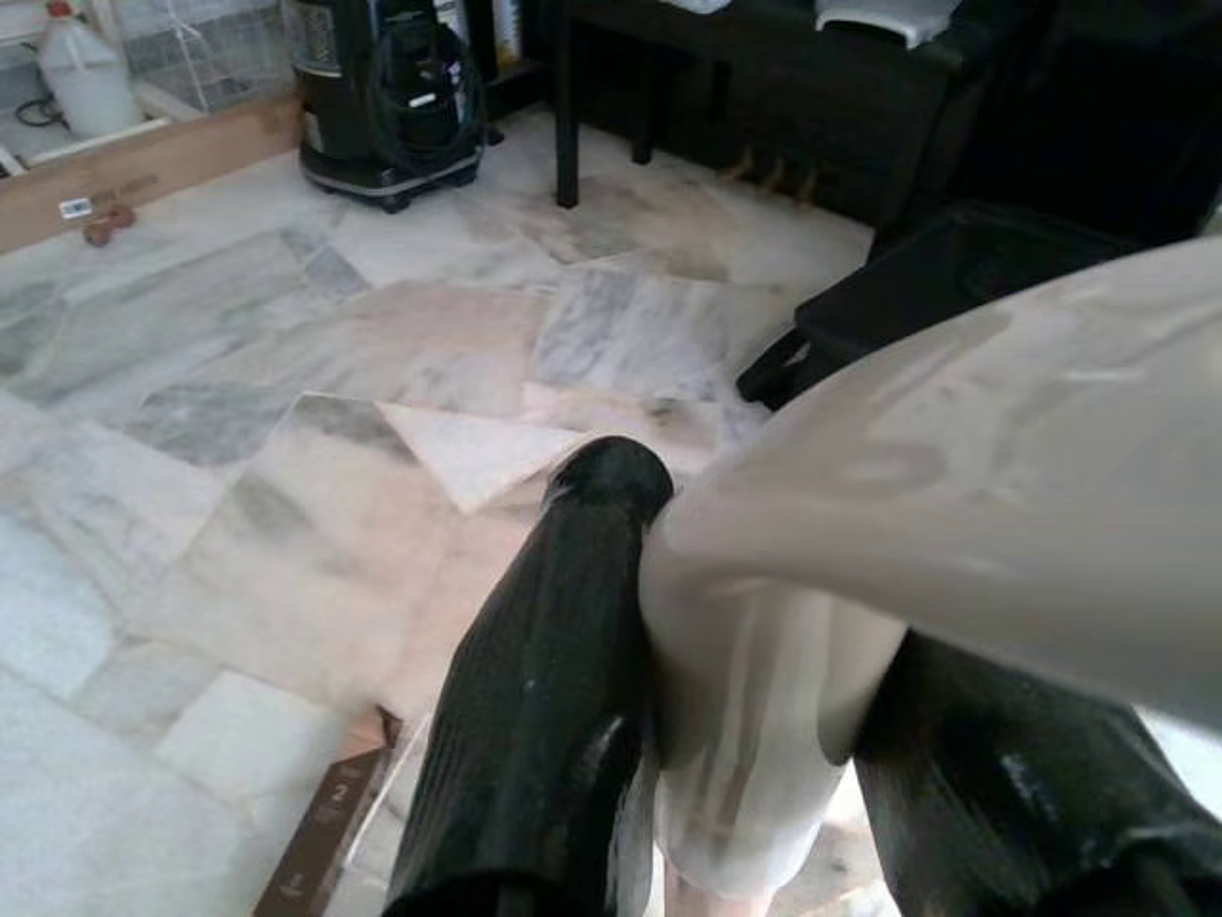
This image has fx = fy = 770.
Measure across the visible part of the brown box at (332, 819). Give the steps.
True span ≈ 4.8 cm
Edge pixels: (310, 808), (356, 831)
Span in the image = √((356 - 310)² + (831 - 808)²) = 51 px
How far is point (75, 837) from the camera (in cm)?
72.6
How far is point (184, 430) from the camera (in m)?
1.078
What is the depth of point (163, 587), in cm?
90.5
